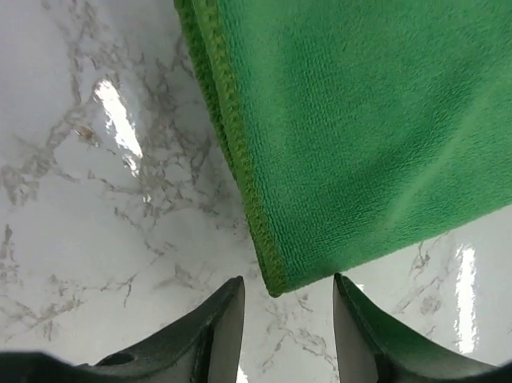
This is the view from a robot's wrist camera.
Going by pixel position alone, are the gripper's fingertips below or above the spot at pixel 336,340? Above
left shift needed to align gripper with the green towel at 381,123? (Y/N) N
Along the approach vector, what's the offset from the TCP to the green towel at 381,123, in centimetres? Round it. About 3 centimetres
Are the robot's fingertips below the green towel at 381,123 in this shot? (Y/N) Y
